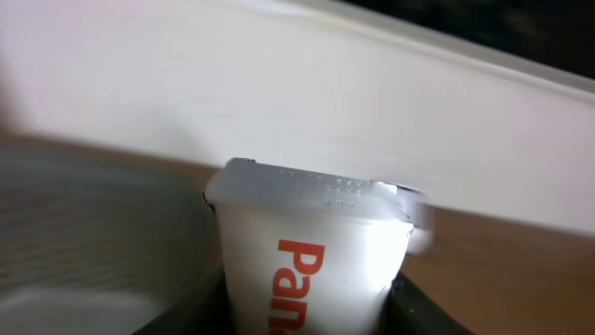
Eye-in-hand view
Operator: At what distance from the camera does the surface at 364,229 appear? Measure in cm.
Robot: 6.5 centimeters
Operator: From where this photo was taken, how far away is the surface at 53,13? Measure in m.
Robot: 0.452 meters
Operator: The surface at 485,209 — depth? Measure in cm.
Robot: 78.1 centimeters
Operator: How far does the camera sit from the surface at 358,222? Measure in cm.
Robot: 6.5 centimeters
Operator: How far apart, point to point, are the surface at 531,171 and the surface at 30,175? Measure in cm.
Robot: 100.4 centimeters
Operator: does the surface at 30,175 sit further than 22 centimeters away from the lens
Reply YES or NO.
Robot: YES
